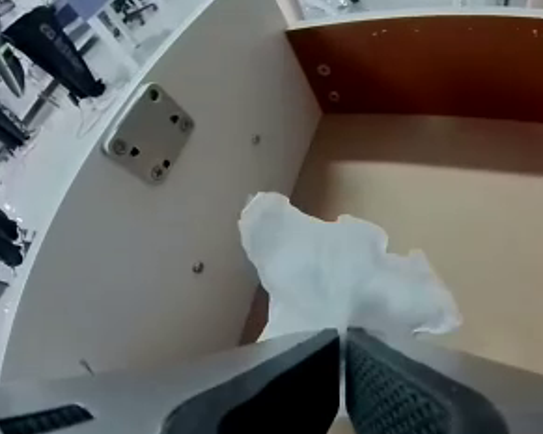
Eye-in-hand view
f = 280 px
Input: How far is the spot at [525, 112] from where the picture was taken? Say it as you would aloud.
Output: Sixteen centimetres.
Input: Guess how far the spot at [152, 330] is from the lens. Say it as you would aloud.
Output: Fifteen centimetres.
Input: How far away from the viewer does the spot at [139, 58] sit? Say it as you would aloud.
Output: Two hundred thirteen centimetres.
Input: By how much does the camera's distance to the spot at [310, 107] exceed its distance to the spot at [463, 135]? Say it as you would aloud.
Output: Six centimetres.
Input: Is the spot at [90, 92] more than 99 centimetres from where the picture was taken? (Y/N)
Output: Y.
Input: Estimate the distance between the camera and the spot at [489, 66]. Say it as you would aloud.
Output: Fourteen centimetres.
